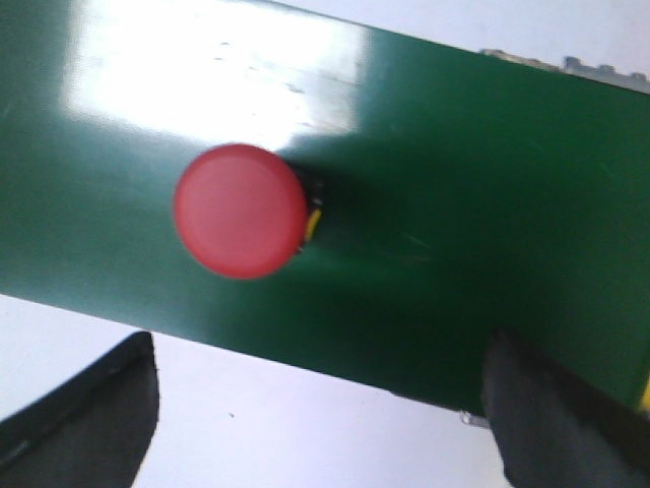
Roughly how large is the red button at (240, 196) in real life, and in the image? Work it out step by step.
Physical size ≈ 3.5 cm
Edges: (240, 144), (240, 278)
Apparent size = 278 − 144 = 134 px
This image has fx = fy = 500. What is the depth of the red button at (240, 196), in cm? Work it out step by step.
Distance from the camera = focal length × physical size ÷ apparent size = 500 × 3.5 ÷ 134 = 13.1 cm
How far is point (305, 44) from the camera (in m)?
0.21
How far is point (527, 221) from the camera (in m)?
0.22
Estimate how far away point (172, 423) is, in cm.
30.9
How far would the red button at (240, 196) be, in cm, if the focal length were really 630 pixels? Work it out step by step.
Distance from the camera = focal length × physical size ÷ apparent size = 630 × 3.5 ÷ 134 = 16.5 cm
